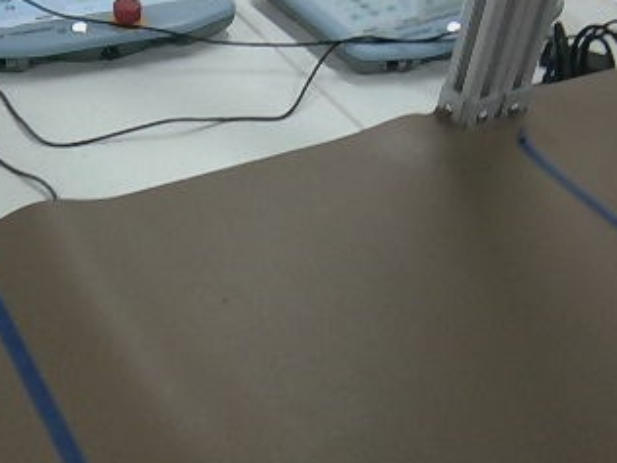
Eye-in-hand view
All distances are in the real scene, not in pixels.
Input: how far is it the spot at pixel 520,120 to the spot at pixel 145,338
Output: Approximately 359 mm.
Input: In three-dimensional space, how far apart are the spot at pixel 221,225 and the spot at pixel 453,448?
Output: Approximately 205 mm.
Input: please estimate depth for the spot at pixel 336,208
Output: Approximately 600 mm.
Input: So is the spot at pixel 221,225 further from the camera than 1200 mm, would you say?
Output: No.
